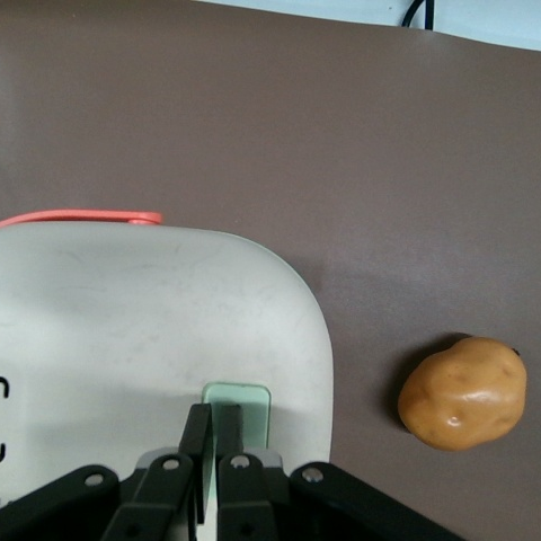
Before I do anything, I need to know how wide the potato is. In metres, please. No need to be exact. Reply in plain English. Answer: The real width of the potato is roughly 0.09 m.
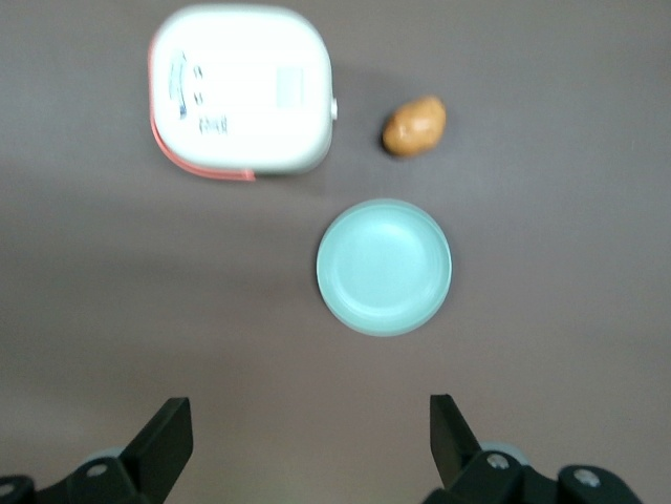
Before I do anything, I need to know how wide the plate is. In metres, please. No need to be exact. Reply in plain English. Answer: The real width of the plate is roughly 0.20 m.
